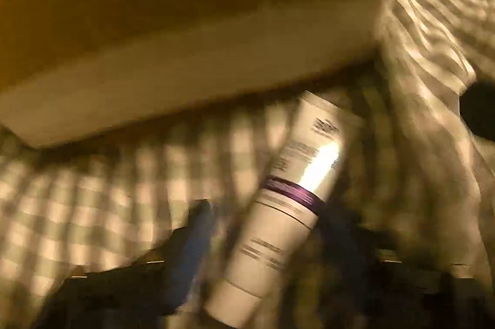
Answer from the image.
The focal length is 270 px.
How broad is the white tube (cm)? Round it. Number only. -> 3
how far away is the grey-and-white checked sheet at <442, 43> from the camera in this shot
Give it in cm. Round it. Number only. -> 13
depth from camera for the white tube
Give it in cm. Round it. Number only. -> 11
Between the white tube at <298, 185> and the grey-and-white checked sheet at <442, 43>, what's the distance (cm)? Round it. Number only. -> 13
